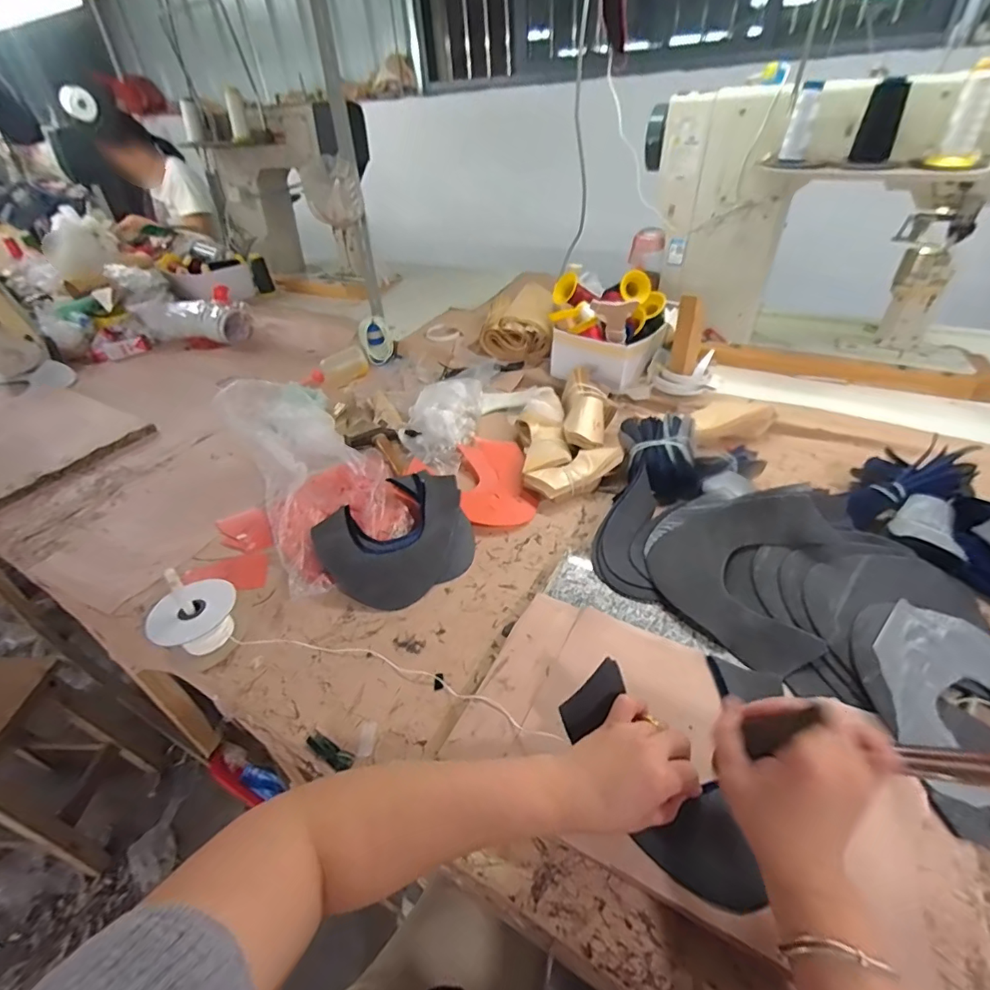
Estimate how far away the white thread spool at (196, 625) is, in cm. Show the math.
Edges: (147, 613), (230, 652)
True span ≈ 10.5 cm
Apparent span = √((230 - 147)² + (652 - 613)²) = 92 px
Focal length ≈ 500 px
Distance from the camera = focal length × true span / apparent span = 500 × 10.5 / 92 = 57.1 cm
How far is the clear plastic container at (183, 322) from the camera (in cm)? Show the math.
Edges: (136, 319), (252, 323)
True span ≈ 30.3 cm
Apparent span = √((252 - 136)² + (323 - 319)²) = 116 px
Distance from the camera = focal length × true span / apparent span = 500 × 30.3 / 116 = 130.6 cm
